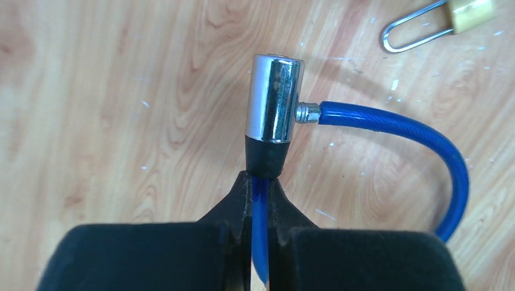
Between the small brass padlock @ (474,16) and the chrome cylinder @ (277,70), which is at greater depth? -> small brass padlock
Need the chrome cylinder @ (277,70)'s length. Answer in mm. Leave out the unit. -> 39
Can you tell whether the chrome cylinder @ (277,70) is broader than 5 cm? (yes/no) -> No
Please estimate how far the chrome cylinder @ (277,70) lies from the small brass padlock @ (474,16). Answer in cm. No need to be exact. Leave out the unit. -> 17
